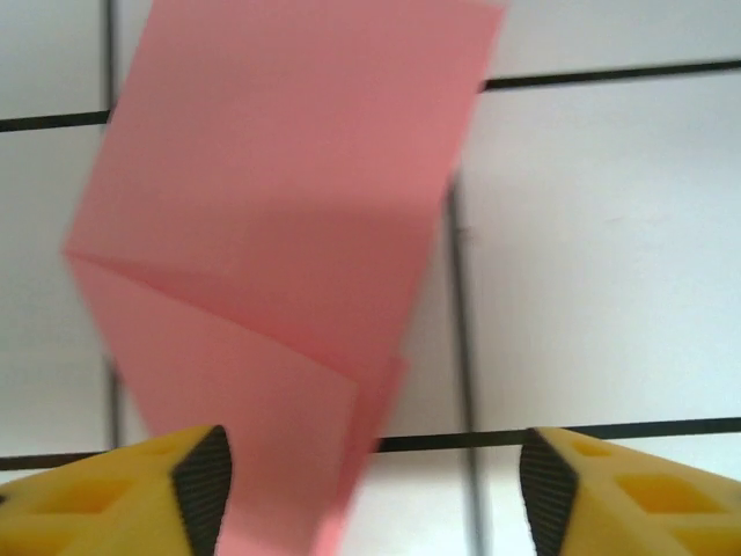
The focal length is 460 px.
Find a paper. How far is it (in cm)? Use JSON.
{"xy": [263, 196], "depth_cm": 13.0}
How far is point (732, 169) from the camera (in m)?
0.127
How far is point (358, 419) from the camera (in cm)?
12.4
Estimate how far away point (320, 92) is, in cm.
13.4
